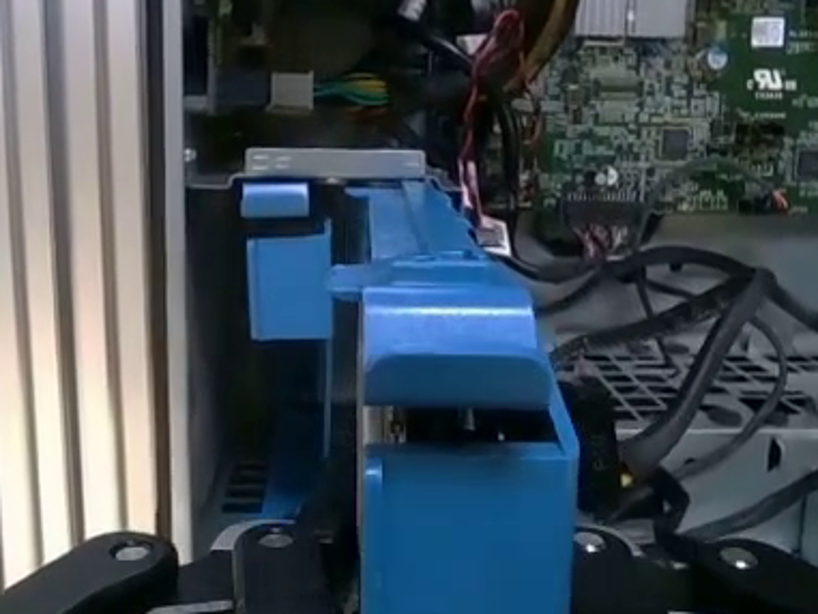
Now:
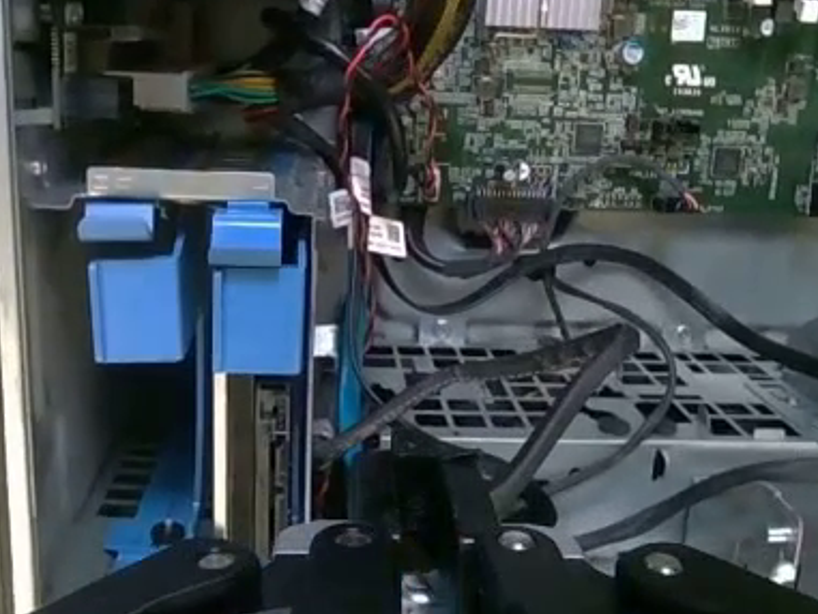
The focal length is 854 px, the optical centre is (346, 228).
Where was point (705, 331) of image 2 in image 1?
[793, 334]
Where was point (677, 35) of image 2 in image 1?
[757, 41]
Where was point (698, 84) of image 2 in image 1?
[780, 88]
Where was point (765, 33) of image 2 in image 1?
out of view
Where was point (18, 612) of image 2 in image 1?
hidden
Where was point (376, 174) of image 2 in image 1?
[480, 177]
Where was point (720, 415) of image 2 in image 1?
out of view
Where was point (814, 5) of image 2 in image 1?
out of view
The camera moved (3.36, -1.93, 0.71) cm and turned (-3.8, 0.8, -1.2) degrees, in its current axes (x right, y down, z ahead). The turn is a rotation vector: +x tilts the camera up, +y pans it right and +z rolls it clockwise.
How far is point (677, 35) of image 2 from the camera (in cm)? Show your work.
Same point in image 1: (757, 41)
Lens distortion: small
With the camera's turn undone = (757, 41) rotated by (3.8, -0.8, 1.2) degrees = (754, -9)
Parallax in x = 754 - 677 = 77 px
Pixels from centre = 754 - 346 = 408 px
Depth = (focal length * move right - pixels from centre * move ahead) / parallax = (854 * 3.36 - 408 * 0.71) / 77 = (2869.44 - 289.68) / 77 = 2579.76 / 77 = 33.5 cm
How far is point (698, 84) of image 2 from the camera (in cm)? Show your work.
Same point in image 1: (780, 88)
Lens distortion: small
With the camera's turn undone = (780, 88) rotated by (3.8, -0.8, 1.2) degrees = (774, 39)
Parallax in x = 774 - 698 = 76 px
Pixels from centre = 774 - 346 = 428 px
Depth = (focal length * move right - pixels from centre * move ahead) / parallax = (854 * 3.36 - 428 * 0.71) / 76 = (2869.44 - 303.88) / 76 = 2565.56 / 76 = 33.8 cm
